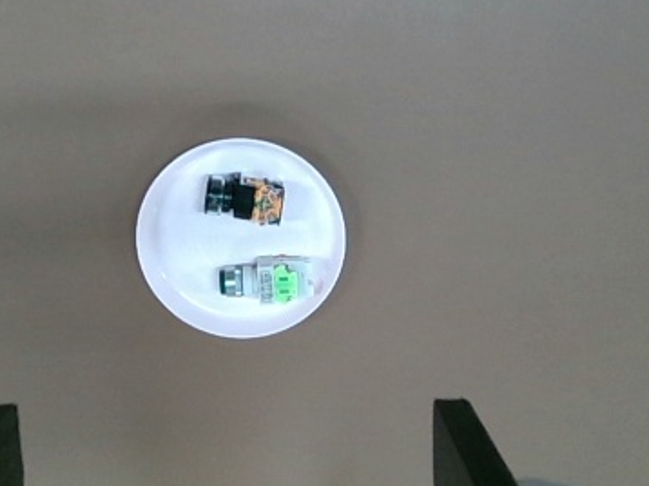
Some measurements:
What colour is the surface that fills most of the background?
The surface is a brownish grey.
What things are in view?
There is a round plate holding two small switch-like parts, with dark gripper fingers at the bottom edge.
Tell me how wide the white plate @ (178, 267) is.
0.186 m
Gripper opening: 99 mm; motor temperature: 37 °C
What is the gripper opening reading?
99 mm
Checking: how far is the white plate @ (178, 267) from the orange switch @ (242, 200)?
0.092 m
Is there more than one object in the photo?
Yes, more than one.
